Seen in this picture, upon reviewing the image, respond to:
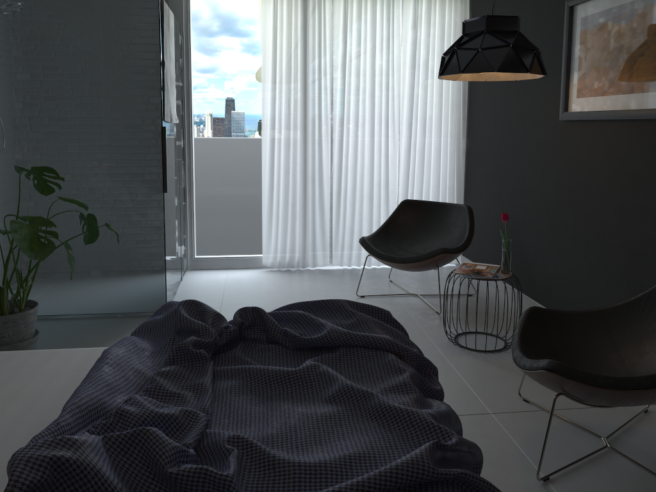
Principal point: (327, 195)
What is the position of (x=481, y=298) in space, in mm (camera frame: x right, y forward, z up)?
(1159, 4273, -780)

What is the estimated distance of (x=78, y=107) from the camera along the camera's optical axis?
11.8ft

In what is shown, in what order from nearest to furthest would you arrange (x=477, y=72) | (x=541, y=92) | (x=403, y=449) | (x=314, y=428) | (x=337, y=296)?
(x=403, y=449)
(x=314, y=428)
(x=477, y=72)
(x=541, y=92)
(x=337, y=296)

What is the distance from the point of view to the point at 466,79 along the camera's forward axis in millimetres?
3474

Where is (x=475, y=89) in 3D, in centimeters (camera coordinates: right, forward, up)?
(128, 492, 92)

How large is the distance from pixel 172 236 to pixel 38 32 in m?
1.60

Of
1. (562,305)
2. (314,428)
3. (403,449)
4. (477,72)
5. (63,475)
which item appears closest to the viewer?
(63,475)

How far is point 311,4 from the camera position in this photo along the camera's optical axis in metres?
4.85

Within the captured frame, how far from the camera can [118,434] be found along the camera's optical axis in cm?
124

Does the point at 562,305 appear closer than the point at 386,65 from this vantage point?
Yes

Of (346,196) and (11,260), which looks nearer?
(11,260)

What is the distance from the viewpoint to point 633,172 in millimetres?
2888

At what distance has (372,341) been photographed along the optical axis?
178 centimetres

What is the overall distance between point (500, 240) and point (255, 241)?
212 cm

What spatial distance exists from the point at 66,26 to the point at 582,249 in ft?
11.2

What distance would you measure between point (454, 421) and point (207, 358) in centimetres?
76

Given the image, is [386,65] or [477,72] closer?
[477,72]

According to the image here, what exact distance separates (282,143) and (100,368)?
11.6 ft

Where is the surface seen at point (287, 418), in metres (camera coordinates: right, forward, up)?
(-0.11, 1.48, -0.58)

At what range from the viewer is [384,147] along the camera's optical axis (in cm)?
506

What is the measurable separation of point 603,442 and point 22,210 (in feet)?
11.5

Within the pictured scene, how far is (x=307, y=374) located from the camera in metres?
1.65

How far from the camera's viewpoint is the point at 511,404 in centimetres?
265
